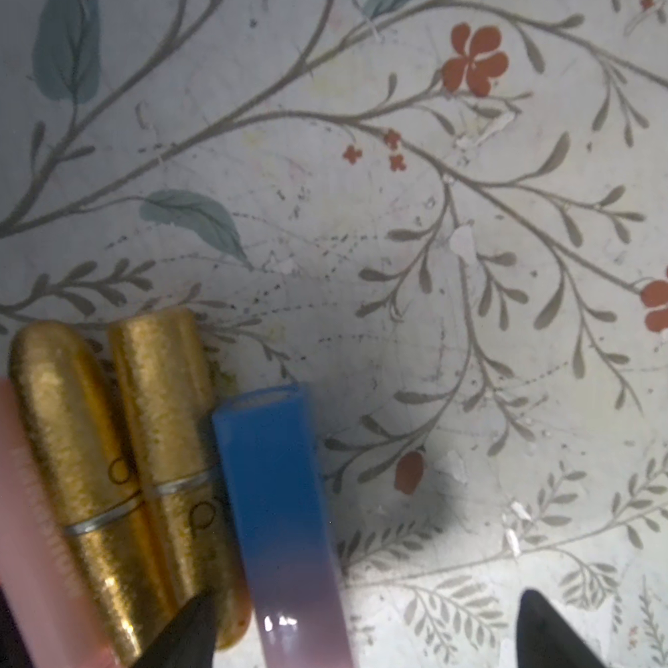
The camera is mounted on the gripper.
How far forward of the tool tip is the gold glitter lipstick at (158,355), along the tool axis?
2.1 centimeters
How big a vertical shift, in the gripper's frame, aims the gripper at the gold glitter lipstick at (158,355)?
Up by 4.7 centimeters
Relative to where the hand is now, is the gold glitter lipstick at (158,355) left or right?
Left
